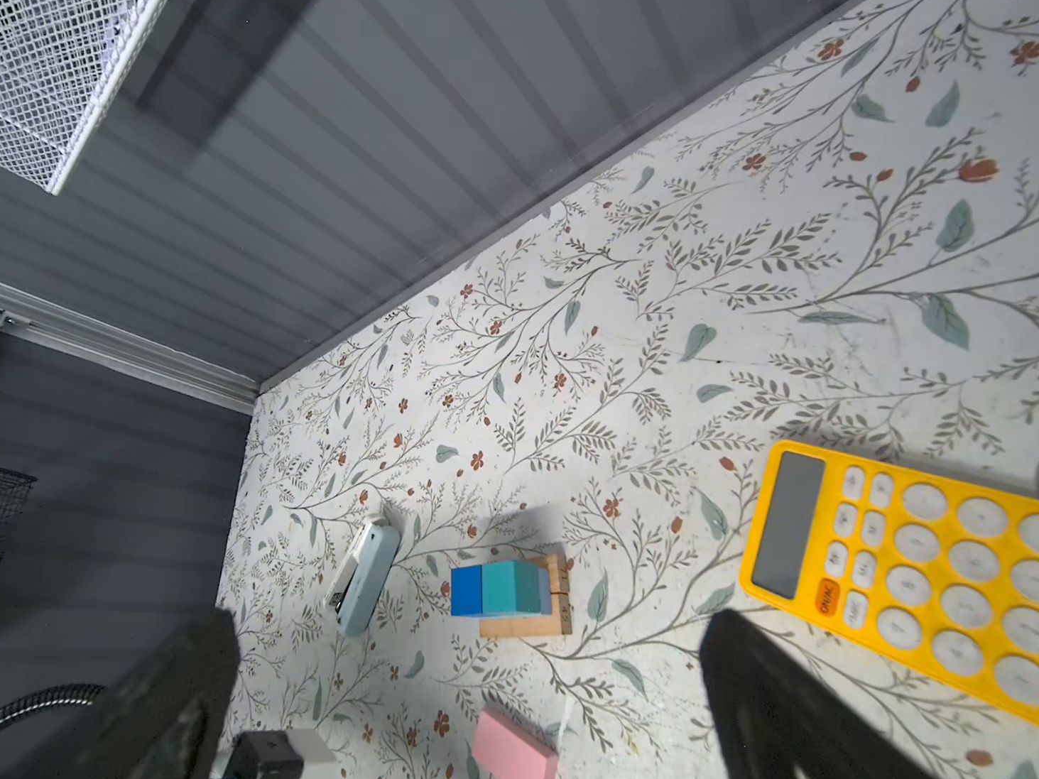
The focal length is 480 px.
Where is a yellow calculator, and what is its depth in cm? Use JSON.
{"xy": [1008, 592], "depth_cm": 20.9}
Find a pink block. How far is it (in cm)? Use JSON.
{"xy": [520, 760], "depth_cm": 32.2}
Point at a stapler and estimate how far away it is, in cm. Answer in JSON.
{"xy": [354, 592], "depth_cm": 46.6}
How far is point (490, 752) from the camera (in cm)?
33.8
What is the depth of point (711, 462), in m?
0.319
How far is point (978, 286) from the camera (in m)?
0.260
